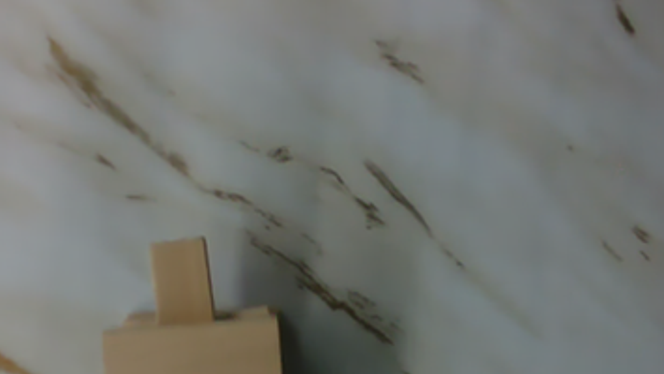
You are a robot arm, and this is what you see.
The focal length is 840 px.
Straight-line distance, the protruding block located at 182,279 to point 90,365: 89 mm.
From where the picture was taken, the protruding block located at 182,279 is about 362 mm away.
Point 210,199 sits 422 mm from the camera.
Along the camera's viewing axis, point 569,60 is 440 mm out.
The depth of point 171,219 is 420 mm.
